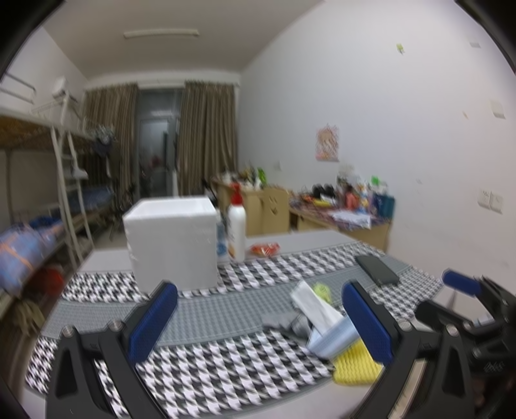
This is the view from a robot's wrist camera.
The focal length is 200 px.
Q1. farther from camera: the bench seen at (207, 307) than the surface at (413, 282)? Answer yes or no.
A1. No

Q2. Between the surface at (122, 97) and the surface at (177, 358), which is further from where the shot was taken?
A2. The surface at (122, 97)

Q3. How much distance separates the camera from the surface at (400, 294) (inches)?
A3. 13.8 inches

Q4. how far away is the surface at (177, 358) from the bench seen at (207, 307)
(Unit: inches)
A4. 4.9 inches

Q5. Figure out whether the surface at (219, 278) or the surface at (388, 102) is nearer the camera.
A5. The surface at (219, 278)

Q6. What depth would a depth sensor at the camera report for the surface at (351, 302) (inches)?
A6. 3.7 inches

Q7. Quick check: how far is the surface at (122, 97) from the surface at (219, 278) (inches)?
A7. 163.3 inches

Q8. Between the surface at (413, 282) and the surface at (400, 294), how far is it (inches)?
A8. 3.4 inches

